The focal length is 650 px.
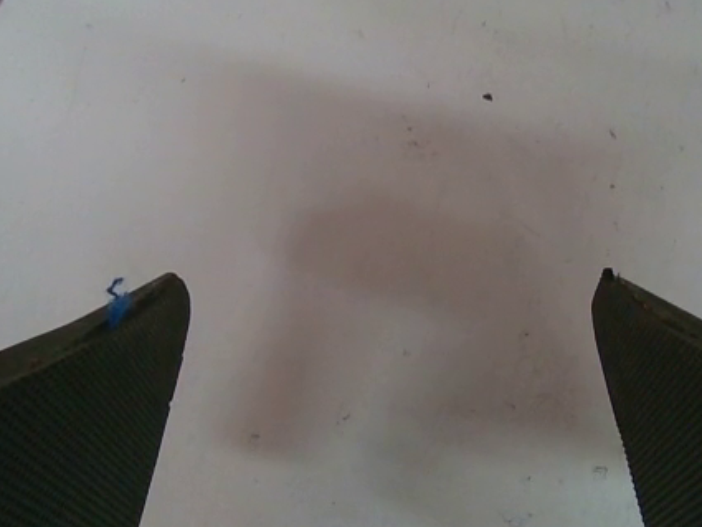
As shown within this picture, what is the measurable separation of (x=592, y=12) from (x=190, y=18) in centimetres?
14.7

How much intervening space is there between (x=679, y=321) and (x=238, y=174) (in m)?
0.149

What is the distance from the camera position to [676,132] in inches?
7.68

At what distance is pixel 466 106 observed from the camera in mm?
210

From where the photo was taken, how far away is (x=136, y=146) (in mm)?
228

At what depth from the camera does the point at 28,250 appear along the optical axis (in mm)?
223

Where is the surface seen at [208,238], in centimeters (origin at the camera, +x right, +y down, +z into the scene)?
(-4.5, -0.8, 21.2)

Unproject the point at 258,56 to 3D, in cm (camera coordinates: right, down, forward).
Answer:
(-3.3, -7.4, 23.1)

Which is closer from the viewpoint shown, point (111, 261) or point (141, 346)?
point (141, 346)

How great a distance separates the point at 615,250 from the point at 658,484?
3.50 inches

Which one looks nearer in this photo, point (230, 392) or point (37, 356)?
point (37, 356)

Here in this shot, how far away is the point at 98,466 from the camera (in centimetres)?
11.0

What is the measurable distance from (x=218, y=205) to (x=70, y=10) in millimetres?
110

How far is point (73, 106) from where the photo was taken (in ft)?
0.781

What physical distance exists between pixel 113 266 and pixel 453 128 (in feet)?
0.391

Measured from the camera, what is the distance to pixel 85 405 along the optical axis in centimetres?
10.5

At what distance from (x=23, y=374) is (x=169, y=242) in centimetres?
12.4

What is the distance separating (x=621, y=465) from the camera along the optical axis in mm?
171

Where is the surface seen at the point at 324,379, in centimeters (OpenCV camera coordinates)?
(-0.7, 3.3, 19.2)

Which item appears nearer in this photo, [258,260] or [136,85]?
[258,260]

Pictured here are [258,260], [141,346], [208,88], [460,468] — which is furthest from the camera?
[208,88]

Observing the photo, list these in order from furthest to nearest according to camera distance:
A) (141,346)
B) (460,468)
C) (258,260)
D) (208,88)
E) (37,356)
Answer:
(208,88) → (258,260) → (460,468) → (141,346) → (37,356)

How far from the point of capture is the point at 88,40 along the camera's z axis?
0.246 metres
